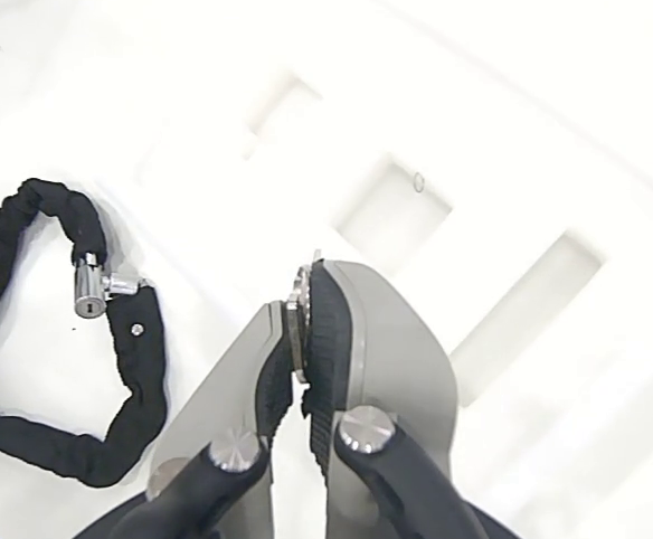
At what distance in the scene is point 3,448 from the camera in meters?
0.34

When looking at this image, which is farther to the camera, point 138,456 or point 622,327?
point 138,456

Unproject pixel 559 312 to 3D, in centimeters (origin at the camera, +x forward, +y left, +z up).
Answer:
(24.7, -10.5, -2.1)

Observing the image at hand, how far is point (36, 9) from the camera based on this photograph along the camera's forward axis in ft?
1.41

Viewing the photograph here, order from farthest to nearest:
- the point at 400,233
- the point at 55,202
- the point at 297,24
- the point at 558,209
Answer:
the point at 55,202 > the point at 297,24 > the point at 400,233 > the point at 558,209

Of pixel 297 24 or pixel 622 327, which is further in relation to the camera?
pixel 297 24

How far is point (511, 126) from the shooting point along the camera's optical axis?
26.7cm

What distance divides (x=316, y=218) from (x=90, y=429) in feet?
0.72

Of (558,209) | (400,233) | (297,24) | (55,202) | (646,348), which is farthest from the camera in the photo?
(55,202)

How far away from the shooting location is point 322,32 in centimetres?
30.9

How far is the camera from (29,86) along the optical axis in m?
0.42

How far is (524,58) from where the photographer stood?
0.27m

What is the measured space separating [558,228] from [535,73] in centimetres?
7.9

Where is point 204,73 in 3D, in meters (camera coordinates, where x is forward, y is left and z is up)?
(0.329, 0.079, 0.117)

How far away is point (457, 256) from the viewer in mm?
266

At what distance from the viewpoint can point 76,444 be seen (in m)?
0.34

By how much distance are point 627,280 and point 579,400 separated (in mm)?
59

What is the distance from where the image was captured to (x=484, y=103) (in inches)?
10.74

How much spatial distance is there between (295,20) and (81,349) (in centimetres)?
26.0

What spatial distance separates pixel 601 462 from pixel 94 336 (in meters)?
0.33

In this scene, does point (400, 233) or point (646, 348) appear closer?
point (646, 348)

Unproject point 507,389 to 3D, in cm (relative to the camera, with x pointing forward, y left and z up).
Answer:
(24.7, -8.1, -5.8)

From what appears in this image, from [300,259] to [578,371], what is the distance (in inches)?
5.83
